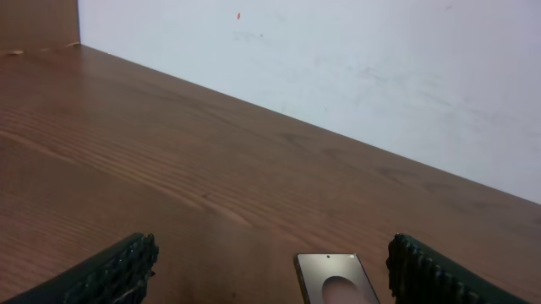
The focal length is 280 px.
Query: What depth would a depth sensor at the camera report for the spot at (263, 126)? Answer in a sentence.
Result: It's 54.3 cm away.
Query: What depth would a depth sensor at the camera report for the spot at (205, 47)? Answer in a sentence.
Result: It's 58.0 cm away.
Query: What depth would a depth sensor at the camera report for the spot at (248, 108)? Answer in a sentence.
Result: It's 59.2 cm away.
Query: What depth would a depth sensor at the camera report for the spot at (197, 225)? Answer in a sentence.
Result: It's 30.1 cm away.
